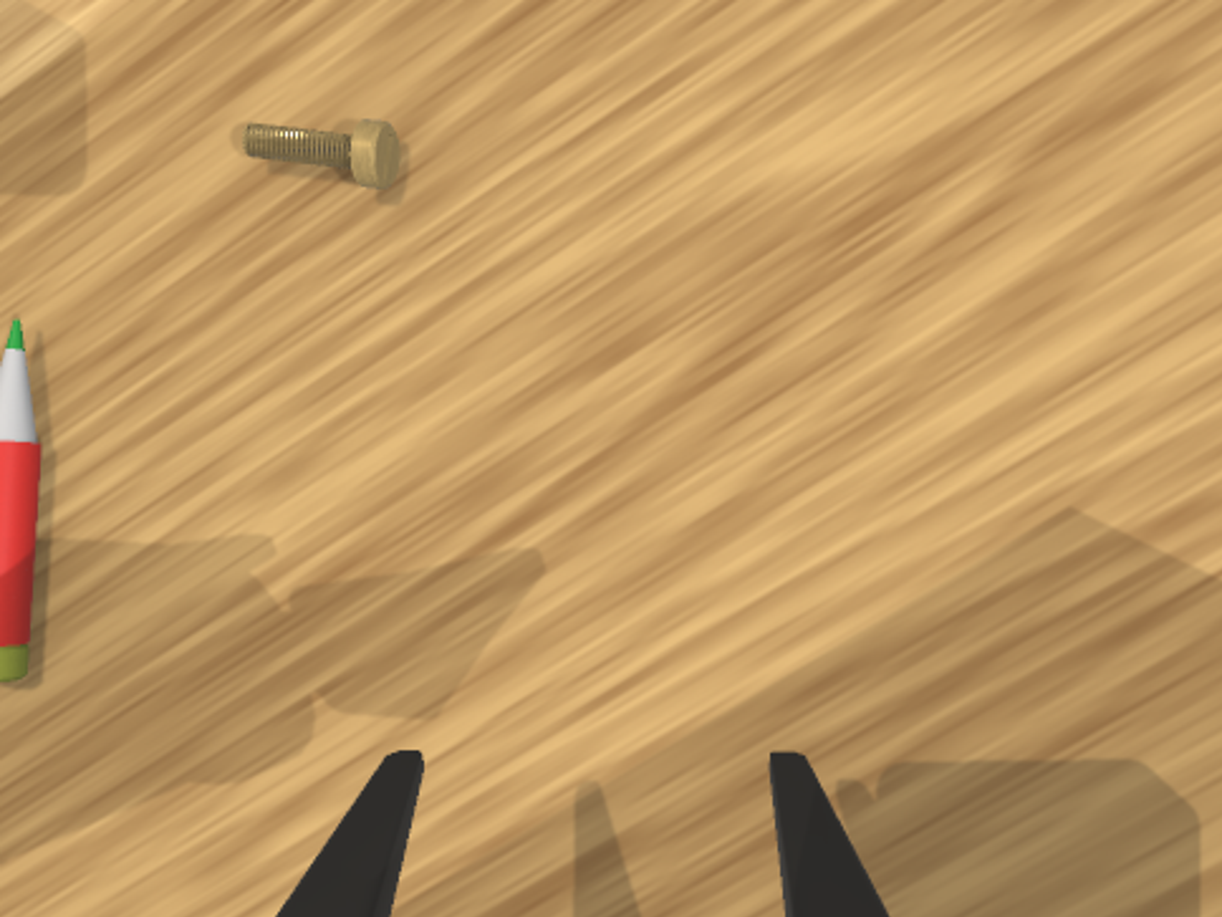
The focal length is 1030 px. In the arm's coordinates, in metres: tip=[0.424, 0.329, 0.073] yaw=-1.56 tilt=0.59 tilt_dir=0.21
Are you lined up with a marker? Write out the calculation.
Marker: at (16, 506)
Spot straight below the gripper: (663, 681)
Error right in the image ≈ -0.155 m
Error up in the image ≈ 0.041 m
Image right, in the arm's axes = (cos(yaw), sin(yaw)) = (cos(-1.56), sin(-1.56)) = (0.011, -1.000)
Image up, in the arm's axes = (-sin(yaw), cos(yaw)) = (1.000, 0.011)
Move = error right × image right + error up × image up = -0.155 × (0.011, -1.000) + 0.041 × (1.000, 0.011) = (0.039, 0.155) m
New position = tip + move = (0.424, 0.329) + (0.039, 0.155) = (0.463, 0.484) m
Distance to move = √(0.039² + 0.155²) = 0.160 m
Lined up (within 0.02 m)? 0.160 ≥ 0.02, so no
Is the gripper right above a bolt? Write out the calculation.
Bolt: at (332, 150)
Spot straight below the gripper: (663, 681)
Error right in the image ≈ -0.075 m
Error up in the image ≈ 0.122 m
Image right, in the arm's axes = (cos(yaw), sin(yaw)) = (cos(-1.56), sin(-1.56)) = (0.011, -1.000)
Image up, in the arm's axes = (-sin(yaw), cos(yaw)) = (1.000, 0.011)
Move = error right × image right + error up × image up = -0.075 × (0.011, -1.000) + 0.122 × (1.000, 0.011) = (0.121, 0.076) m
New position = tip + move = (0.424, 0.329) + (0.121, 0.076) = (0.545, 0.405) m
Distance to move = √(0.121² + 0.076²) = 0.143 m
Lined up (within 0.02 m)? 0.143 ≥ 0.02, so no
